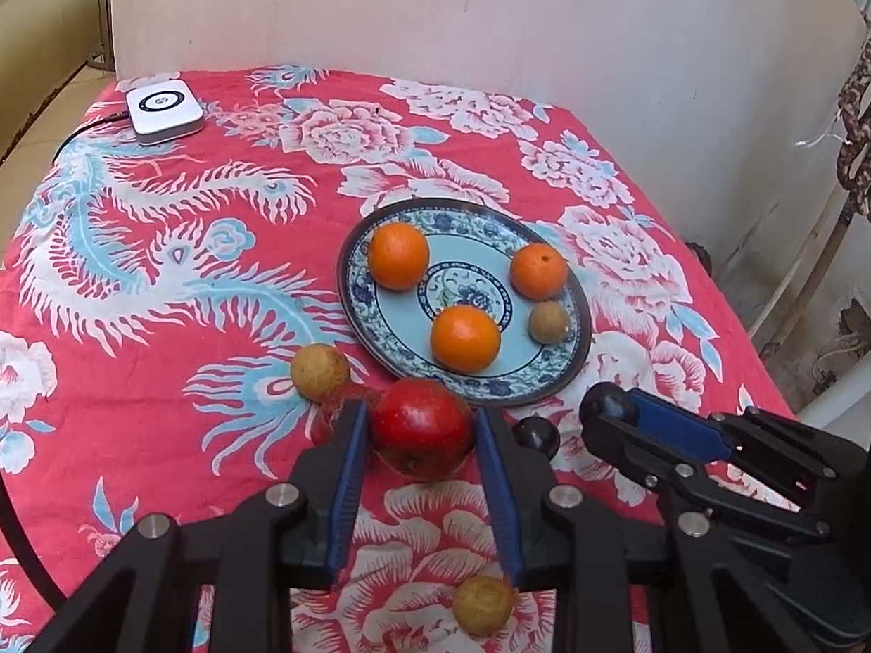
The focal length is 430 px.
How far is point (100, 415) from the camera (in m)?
0.154
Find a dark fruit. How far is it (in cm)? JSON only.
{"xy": [535, 433], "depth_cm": 17.8}
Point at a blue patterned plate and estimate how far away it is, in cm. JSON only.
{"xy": [473, 243], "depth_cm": 27.8}
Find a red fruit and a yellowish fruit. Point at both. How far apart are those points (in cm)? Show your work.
Red fruit: at (422, 433), depth: about 11.2 cm
Yellowish fruit: at (321, 366), depth: about 17.6 cm
Offset across the image: about 4.2 cm
Depth offset = 17.6 - 11.2 = 6.4 cm
Distance = sqrt(offset across the image^2 + depth offset^2) = sqrt(4.2^2 + 6.4^2) = 7.7 cm
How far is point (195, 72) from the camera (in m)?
0.360
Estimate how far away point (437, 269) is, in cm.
25.6
